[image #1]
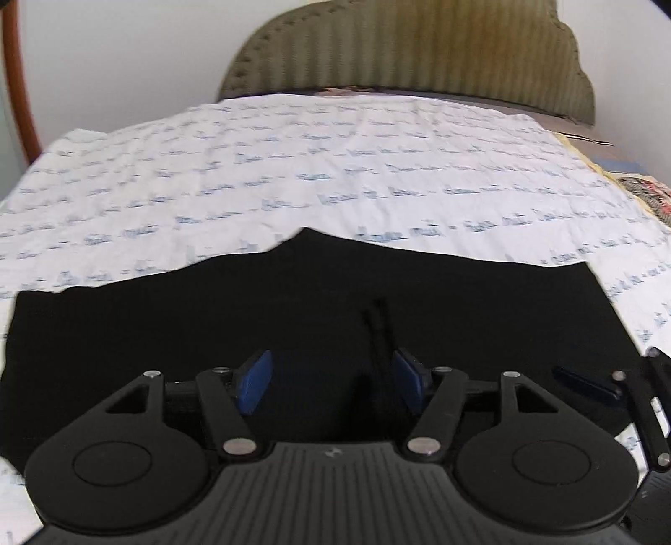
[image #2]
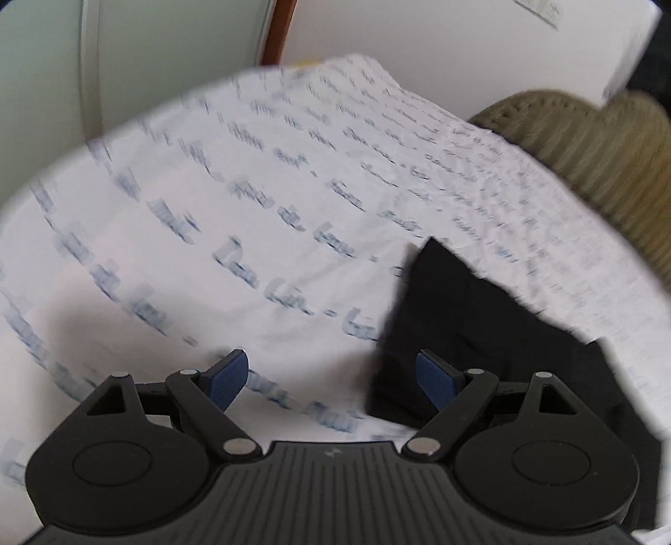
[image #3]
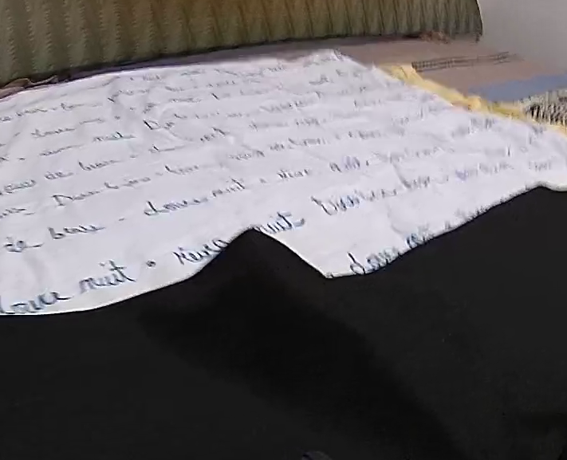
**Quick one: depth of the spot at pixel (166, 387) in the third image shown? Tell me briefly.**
9.5 inches from the camera.

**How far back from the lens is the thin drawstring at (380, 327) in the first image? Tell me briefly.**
Approximately 8.2 inches.

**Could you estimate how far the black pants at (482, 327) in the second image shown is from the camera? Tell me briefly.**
That's 9.2 inches.

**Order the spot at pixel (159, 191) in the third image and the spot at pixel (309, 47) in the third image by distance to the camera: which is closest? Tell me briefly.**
The spot at pixel (159, 191) in the third image is the nearer one.

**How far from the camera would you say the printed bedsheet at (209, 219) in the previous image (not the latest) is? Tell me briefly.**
8.7 inches, roughly.

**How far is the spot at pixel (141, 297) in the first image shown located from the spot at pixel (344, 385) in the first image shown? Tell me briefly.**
Just about 6.7 inches.

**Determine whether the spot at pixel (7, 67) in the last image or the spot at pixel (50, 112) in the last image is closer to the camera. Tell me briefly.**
Looks like the spot at pixel (50, 112) in the last image.

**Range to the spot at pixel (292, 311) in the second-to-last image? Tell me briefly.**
Looks like 8.0 inches.

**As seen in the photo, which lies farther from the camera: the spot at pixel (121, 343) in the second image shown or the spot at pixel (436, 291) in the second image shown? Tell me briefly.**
It's the spot at pixel (436, 291) in the second image shown.

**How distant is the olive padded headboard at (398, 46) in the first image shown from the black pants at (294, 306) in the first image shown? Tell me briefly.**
Just about 42.9 inches.

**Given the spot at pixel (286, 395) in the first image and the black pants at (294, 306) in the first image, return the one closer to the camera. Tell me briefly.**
The closer one is the spot at pixel (286, 395) in the first image.

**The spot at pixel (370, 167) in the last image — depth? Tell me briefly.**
Close to 21.1 inches.

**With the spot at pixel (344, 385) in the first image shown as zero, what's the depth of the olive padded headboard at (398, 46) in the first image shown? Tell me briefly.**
26.8 inches.

